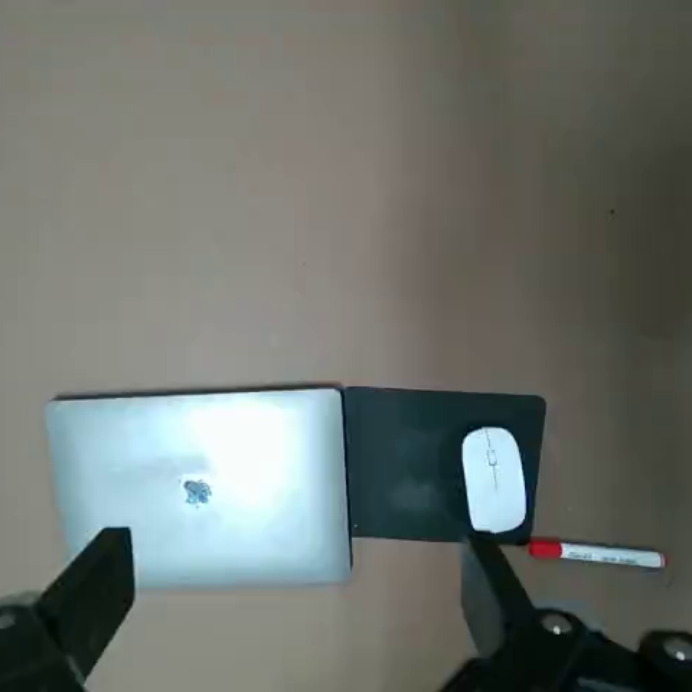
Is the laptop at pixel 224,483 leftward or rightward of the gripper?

left

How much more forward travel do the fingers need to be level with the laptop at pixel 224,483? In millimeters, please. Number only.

406

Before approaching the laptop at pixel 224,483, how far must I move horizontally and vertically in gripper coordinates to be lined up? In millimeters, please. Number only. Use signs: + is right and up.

(-109, -136)

